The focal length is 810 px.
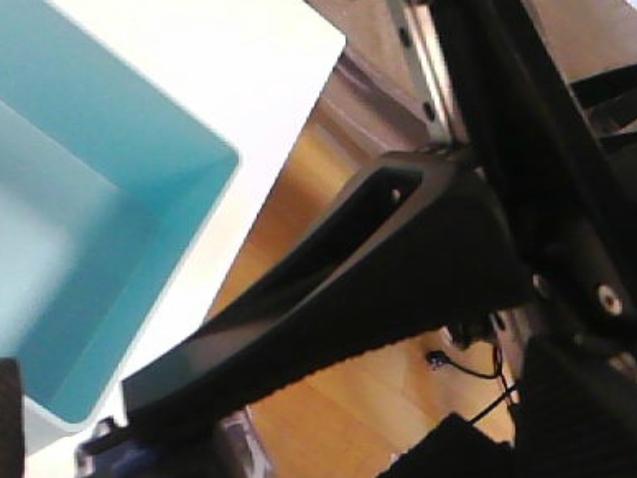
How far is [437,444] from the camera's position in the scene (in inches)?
7.57

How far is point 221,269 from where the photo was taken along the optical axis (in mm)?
660

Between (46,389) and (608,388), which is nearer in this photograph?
(608,388)

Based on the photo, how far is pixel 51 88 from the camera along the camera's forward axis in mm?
565

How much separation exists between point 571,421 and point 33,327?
47.7 centimetres

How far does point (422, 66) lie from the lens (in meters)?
0.158

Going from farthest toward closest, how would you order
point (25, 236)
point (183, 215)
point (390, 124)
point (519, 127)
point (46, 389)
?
point (390, 124) → point (183, 215) → point (25, 236) → point (46, 389) → point (519, 127)

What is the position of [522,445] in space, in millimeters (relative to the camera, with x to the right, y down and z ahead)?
(29, 29, 119)

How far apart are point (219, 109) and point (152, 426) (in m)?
0.631

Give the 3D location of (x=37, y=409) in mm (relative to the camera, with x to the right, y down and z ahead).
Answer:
(-137, 82, 397)

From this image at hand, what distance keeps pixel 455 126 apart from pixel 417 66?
14 mm

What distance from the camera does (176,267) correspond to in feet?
1.603

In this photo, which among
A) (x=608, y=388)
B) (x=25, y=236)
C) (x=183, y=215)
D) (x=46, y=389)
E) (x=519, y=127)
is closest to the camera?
(x=608, y=388)

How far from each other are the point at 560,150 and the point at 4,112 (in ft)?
1.710

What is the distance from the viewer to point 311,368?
0.155 meters

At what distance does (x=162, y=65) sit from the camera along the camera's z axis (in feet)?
2.429

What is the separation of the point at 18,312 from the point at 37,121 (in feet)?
0.492

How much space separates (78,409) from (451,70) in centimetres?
34.9

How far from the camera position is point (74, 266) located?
566 mm

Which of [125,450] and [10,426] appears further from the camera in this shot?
[125,450]

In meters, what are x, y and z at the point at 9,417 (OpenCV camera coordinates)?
(-0.040, 0.023, 0.107)

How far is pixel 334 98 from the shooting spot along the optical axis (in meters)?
1.104

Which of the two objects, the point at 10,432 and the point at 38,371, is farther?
the point at 38,371
